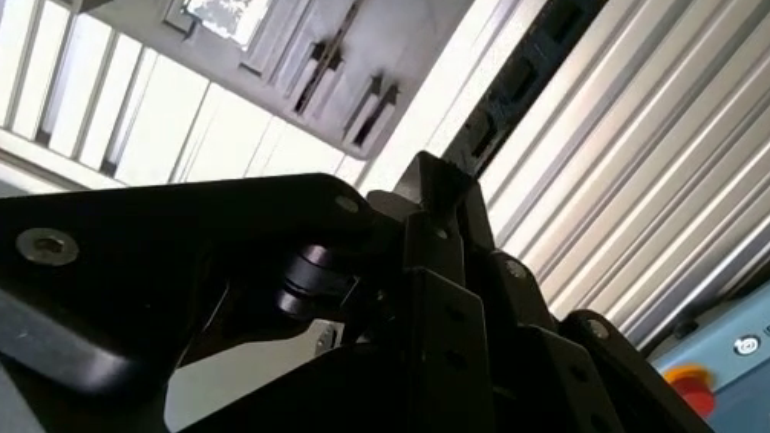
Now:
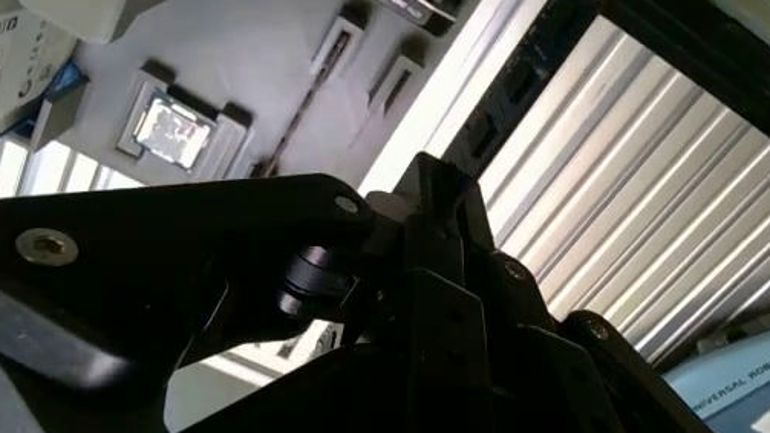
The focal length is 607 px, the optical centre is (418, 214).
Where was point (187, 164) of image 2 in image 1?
[243, 40]
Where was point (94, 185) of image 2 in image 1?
[136, 74]
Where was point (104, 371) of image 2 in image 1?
on the gripper
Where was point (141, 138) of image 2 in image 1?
[192, 8]
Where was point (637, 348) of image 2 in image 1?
[726, 262]
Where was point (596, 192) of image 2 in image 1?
[692, 74]
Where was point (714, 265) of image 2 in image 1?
out of view
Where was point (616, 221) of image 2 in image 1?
[711, 109]
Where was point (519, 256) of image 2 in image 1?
[603, 153]
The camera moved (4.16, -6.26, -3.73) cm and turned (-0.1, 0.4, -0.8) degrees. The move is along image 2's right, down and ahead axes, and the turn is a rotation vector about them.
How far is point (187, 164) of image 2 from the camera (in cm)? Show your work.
In image 1: (243, 40)
Lens distortion: small
Corrected for the turn = (243, 40) rotated by (0.1, -0.4, 0.8) degrees = (241, 36)
Disparity in y = 36 - 164 = -128 px
Pixels from centre = 36 - 214 = -178 px
Depth = (focal length · move down - pixels from centre · move ahead) / disparity = (607 · (-6.26) - (-178) · (-3.73)) / (-128) = (-3799.82 - 663.94) / (-128) = -4463.76 / (-128) = 34.9 cm
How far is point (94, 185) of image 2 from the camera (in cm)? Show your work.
In image 1: (136, 74)
Lens distortion: small
Corrected for the turn = (136, 74) rotated by (0.1, -0.4, 0.8) degrees = (133, 68)
Disparity in y = 68 - 185 = -117 px
Pixels from centre = 68 - 214 = -146 px
Depth = (focal length · move down - pixels from centre · move ahead) / disparity = (607 · (-6.26) - (-146) · (-3.73)) / (-117) = (-3799.82 - 544.58) / (-117) = -4344.4 / (-117) = 37.1 cm
